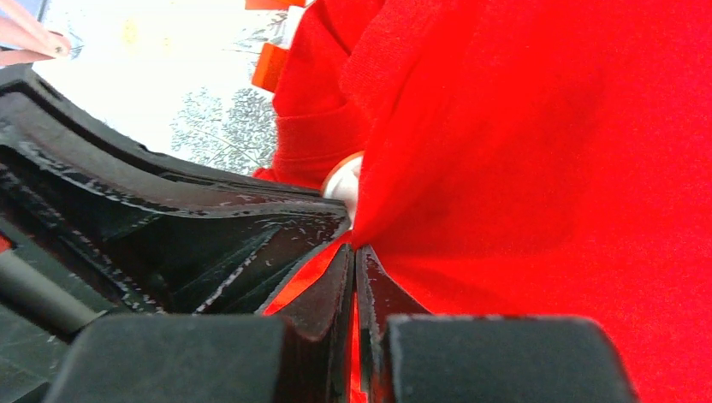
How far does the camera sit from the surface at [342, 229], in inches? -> 6.6 inches.
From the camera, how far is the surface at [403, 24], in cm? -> 15.5 centimeters.
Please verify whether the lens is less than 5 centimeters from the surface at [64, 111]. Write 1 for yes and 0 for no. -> 0
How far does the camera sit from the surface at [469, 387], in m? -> The camera is 0.029 meters from the surface at [469, 387].
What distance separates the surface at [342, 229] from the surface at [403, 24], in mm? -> About 92 millimeters, straight-line.
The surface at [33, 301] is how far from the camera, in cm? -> 8.2 centimeters.
